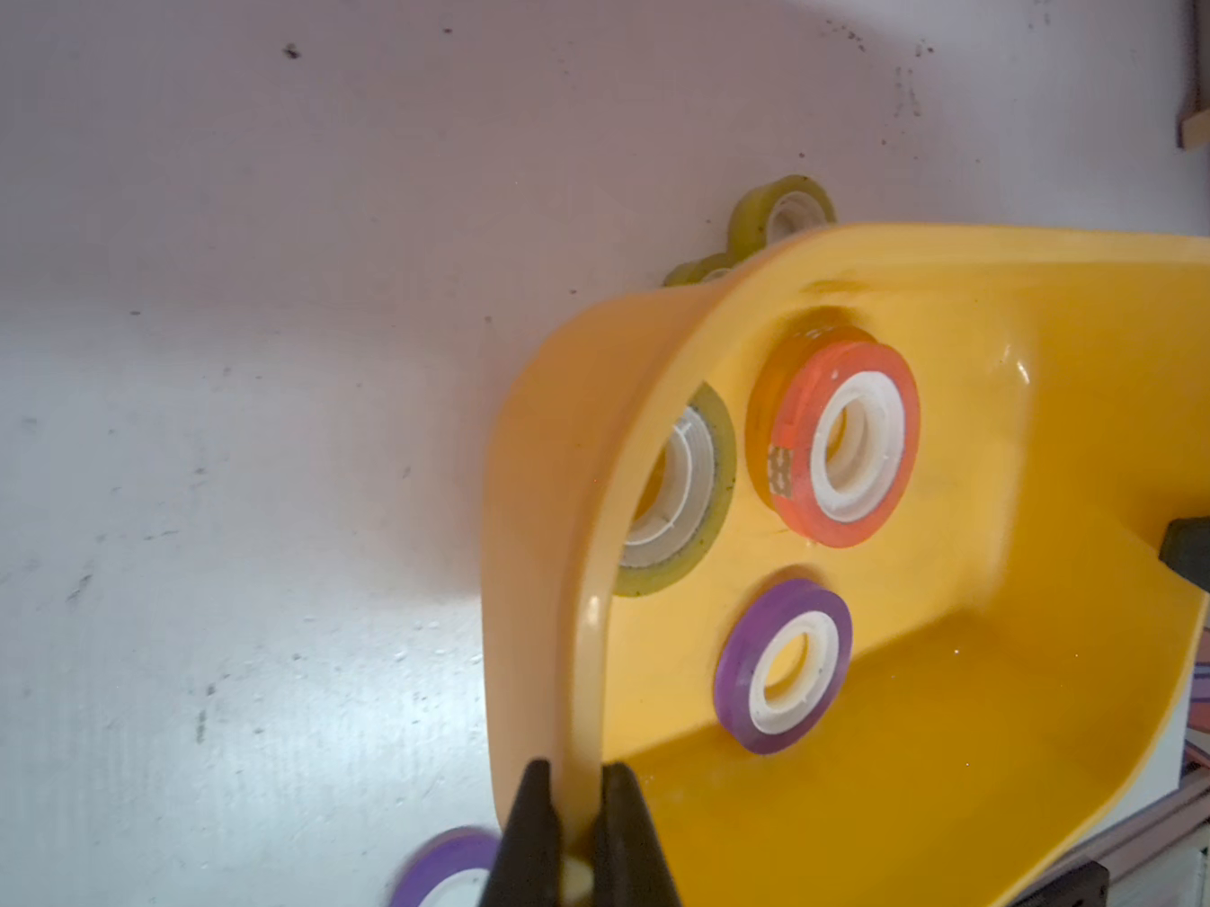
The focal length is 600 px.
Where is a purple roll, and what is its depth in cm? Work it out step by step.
Location: (798, 609)
Opposite edges: (736, 739), (828, 591)
Size in pixels = √((828 - 736)² + (739 - 591)²) = 174 px
Real size ≈ 5.1 cm
Distance from the camera = focal length × real size / size in pixels = 600 × 5.1 / 174 = 17.6 cm
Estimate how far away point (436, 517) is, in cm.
21.7
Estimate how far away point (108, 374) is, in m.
0.172
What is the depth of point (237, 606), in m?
0.192
